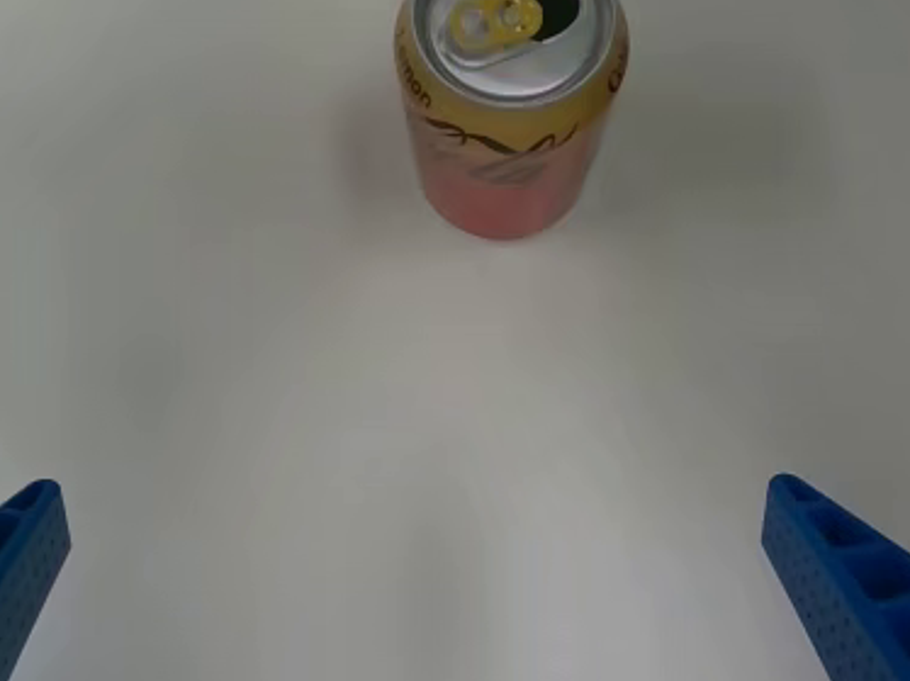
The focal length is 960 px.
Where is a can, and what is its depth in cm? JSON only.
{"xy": [509, 74], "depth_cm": 25.5}
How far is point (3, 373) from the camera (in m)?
0.363
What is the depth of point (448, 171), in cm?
30.1
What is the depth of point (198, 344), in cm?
36.2
